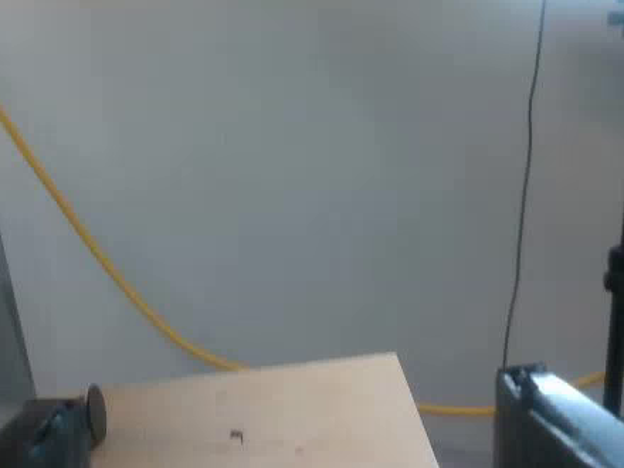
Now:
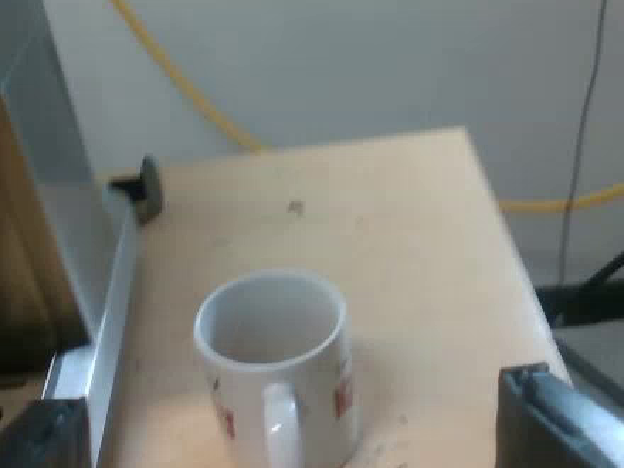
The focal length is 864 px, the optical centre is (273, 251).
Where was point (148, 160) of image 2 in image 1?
[93, 389]
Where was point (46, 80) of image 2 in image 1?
[3, 334]
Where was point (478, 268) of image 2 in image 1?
out of view
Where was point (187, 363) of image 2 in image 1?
out of view
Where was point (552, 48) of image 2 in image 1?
[476, 263]
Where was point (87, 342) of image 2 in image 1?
out of view
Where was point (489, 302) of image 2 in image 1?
out of view
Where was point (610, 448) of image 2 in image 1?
on the gripper
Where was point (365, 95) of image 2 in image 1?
[304, 302]
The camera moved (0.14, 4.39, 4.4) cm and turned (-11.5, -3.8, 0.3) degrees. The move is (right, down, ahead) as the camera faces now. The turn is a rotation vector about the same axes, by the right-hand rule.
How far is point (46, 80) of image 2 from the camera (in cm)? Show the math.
Match in image 1: (3, 334)
Lens distortion: small
Corrected for the turn = (3, 334) rotated by (11.5, 3.8, -0.3) degrees = (65, 161)
Disparity in y = 161 - 80 = 81 px
Pixels from centre = 161 - 251 = -90 px
Depth = (focal length * move down - pixels from centre * move ahead) / disparity = (864 * 4.39 - (-90) * 4.4) / 81 = (3792.96 - (-396)) / 81 = 4188.96 / 81 = 51.7 cm
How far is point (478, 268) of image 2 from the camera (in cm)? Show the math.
Match in image 1: out of view, so can't triangulate
Depth by eye ~ 61.9 cm
